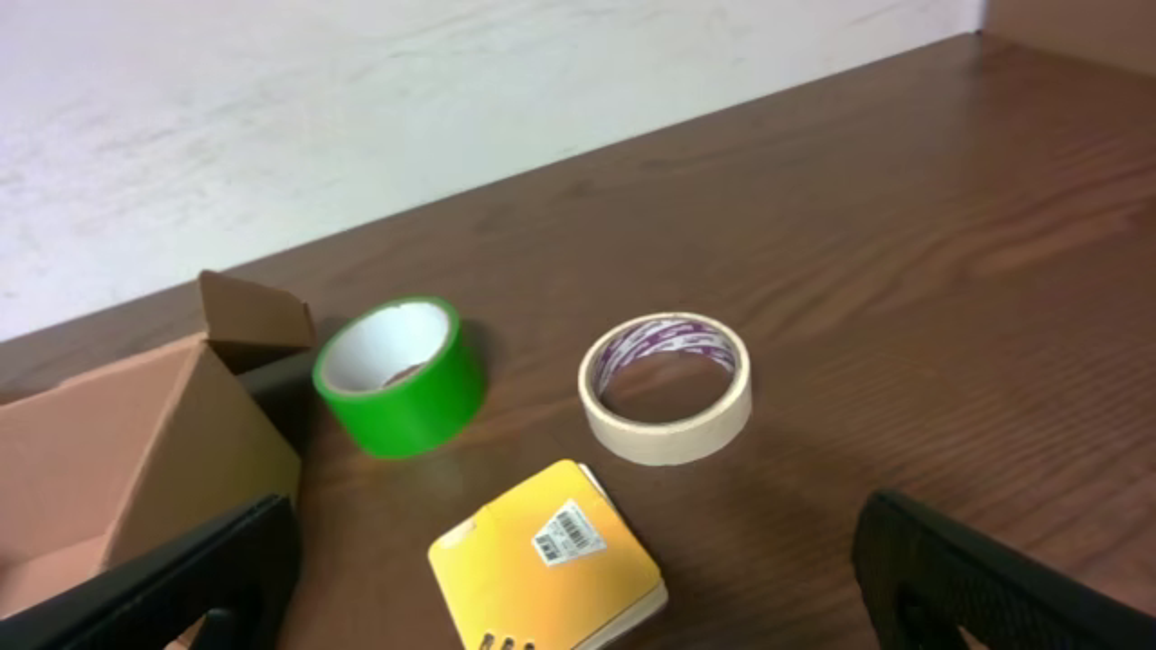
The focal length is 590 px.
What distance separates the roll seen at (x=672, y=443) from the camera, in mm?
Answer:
~277 millimeters.
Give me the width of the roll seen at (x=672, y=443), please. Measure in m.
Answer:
~0.086 meters.
